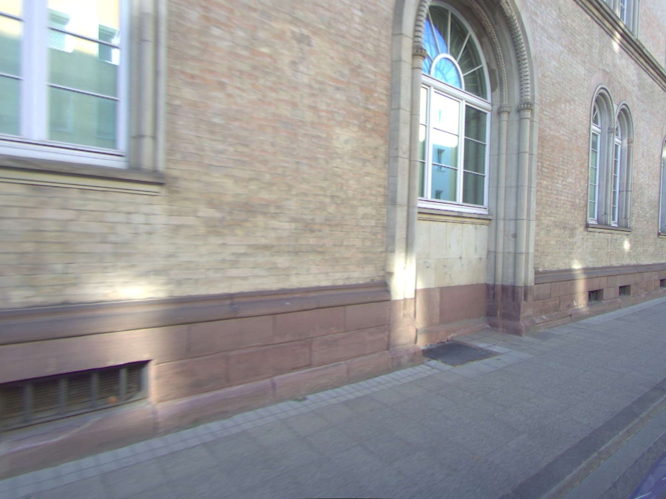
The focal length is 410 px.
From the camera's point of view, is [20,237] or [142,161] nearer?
[20,237]

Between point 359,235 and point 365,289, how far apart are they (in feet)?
1.73

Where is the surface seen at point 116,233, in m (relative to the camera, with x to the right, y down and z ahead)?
(-1.44, -0.10, 2.82)

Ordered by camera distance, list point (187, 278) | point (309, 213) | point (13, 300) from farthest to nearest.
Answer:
point (309, 213) > point (187, 278) > point (13, 300)

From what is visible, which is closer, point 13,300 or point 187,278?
point 13,300

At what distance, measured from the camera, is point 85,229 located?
2.71 m

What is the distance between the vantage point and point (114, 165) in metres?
2.99

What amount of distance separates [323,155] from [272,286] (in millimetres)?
1273

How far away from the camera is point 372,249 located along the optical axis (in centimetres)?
431

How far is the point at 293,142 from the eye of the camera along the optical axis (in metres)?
3.68

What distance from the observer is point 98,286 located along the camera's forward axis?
2771mm

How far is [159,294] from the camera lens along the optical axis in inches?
119

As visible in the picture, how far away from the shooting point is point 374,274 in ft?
14.2

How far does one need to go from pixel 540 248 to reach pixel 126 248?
20.3ft

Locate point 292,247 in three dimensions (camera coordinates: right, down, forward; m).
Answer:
(-0.36, -0.02, 3.69)

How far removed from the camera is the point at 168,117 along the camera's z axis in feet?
9.84

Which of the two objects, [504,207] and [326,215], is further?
[504,207]

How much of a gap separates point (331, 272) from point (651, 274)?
10.6 meters

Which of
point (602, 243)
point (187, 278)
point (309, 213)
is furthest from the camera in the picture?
point (602, 243)

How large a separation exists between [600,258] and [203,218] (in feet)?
27.4

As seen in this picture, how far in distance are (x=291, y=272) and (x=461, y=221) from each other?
3.27m

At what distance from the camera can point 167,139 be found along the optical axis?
300 centimetres

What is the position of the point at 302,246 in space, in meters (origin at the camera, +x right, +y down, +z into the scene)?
(-0.27, -0.02, 3.76)
